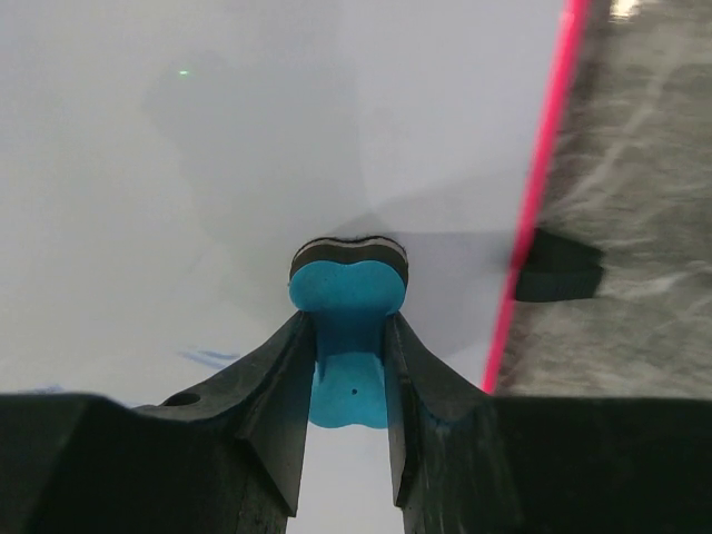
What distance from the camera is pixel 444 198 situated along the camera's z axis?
146 mm

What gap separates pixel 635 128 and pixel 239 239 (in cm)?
13.8

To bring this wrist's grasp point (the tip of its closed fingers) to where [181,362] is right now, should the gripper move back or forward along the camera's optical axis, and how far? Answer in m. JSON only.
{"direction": "forward", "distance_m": 0.029}

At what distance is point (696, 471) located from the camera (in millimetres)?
31

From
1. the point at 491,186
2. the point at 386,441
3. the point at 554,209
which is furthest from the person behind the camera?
the point at 386,441

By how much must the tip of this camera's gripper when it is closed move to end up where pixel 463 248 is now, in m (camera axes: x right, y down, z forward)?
(0.040, -0.024, 0.007)

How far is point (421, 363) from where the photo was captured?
0.096 metres

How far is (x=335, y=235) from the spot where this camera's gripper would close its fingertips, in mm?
29

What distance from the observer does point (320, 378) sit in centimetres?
15.0

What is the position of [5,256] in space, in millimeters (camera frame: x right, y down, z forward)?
(-127, -3, 152)

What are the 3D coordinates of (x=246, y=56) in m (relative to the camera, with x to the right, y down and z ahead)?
(-0.034, -0.059, 0.123)

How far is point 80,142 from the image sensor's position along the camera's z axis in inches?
5.26

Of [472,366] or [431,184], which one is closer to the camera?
[431,184]

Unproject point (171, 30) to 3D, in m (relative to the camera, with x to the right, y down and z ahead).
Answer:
(-0.053, -0.065, 0.119)

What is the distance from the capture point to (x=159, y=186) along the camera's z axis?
0.141m

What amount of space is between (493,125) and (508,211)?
3.0 centimetres

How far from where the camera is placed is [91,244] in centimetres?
15.0

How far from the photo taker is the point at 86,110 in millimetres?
129

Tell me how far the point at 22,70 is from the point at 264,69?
7.0cm

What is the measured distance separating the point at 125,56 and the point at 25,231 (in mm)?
73

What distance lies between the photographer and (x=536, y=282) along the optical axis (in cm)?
15.8

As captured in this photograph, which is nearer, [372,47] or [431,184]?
[372,47]

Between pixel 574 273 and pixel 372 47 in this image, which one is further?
pixel 574 273

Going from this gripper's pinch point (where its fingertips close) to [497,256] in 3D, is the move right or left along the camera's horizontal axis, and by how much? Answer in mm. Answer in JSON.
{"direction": "right", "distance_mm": 53}

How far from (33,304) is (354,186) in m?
0.129

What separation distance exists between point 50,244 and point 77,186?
26mm

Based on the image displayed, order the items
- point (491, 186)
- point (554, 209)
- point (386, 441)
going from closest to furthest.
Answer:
point (491, 186) → point (554, 209) → point (386, 441)
